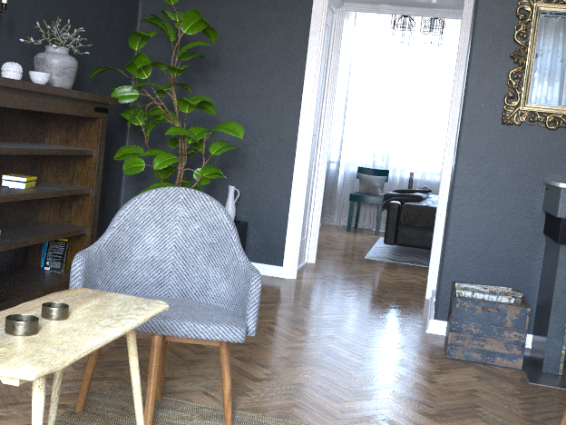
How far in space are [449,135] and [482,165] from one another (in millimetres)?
1149

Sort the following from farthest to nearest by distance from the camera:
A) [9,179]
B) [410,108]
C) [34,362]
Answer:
[410,108], [9,179], [34,362]

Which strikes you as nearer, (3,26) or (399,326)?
(3,26)

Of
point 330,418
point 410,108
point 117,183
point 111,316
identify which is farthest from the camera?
point 410,108

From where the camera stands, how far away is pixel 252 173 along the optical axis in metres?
6.10

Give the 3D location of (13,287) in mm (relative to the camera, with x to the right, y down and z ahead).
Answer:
(-1444, 400, 4268)

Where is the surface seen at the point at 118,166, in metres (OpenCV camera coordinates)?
(-1.28, -0.35, 6.20)

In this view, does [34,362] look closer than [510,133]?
Yes

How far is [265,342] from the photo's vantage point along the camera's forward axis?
409 centimetres

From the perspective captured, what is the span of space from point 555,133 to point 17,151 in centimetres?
292

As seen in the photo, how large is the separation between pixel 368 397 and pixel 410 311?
200 cm

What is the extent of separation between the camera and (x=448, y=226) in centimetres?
473

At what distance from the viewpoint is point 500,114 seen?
4.63 m

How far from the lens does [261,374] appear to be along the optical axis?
11.6ft

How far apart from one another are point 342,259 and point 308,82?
2.08 meters

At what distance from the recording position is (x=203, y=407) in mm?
3013

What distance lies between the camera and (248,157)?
20.0 feet

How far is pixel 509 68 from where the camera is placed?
461 cm

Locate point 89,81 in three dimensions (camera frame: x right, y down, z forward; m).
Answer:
(-1.33, -0.90, 5.51)

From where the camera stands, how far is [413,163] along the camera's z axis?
35.4 ft

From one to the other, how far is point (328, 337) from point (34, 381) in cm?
285

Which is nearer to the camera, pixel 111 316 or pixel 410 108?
pixel 111 316

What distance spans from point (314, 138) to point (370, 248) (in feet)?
7.27
